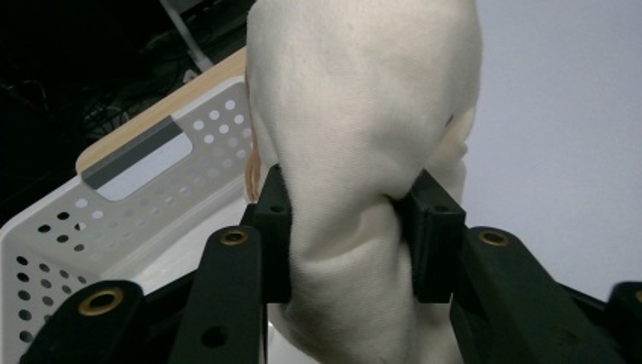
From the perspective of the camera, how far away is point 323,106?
7.3 cm

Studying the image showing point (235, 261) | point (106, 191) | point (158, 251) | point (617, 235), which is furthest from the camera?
point (106, 191)

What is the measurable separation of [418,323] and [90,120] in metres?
1.905

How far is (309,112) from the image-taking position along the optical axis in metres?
0.075

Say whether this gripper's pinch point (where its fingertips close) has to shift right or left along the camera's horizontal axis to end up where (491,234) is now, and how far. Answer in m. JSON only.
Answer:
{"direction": "right", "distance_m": 0.029}

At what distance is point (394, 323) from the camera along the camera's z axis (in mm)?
82

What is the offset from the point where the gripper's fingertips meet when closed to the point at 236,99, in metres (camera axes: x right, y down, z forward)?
(-0.077, -0.068, 0.152)

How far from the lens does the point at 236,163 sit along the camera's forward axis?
11.72 inches

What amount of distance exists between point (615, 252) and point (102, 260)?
0.375 m

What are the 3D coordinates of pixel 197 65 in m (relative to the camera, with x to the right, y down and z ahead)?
(-0.602, -0.566, 1.596)

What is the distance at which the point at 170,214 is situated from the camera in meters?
0.290

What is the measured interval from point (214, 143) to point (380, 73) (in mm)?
231

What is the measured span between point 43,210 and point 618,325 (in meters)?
0.307

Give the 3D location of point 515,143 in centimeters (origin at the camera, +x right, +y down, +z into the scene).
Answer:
(15.5, -3.1, 26.0)

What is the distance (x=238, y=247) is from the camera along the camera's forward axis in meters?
0.070

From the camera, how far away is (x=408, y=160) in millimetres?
79

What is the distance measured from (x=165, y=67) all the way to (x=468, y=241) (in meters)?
1.883

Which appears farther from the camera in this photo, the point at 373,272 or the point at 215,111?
the point at 215,111

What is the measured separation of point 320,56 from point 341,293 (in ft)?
0.180

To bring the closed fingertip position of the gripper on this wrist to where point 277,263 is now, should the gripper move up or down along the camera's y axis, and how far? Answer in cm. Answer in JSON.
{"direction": "down", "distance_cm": 1.8}

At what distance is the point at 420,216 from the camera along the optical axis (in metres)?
0.080

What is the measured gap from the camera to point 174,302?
0.229 feet

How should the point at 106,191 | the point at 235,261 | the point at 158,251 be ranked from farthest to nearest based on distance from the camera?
1. the point at 106,191
2. the point at 158,251
3. the point at 235,261

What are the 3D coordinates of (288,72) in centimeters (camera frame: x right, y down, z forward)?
(-0.8, -2.6, 7.7)

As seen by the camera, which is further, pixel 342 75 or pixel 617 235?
pixel 617 235

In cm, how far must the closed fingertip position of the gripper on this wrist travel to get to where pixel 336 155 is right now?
4.0

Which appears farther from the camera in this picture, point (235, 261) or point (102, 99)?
point (102, 99)
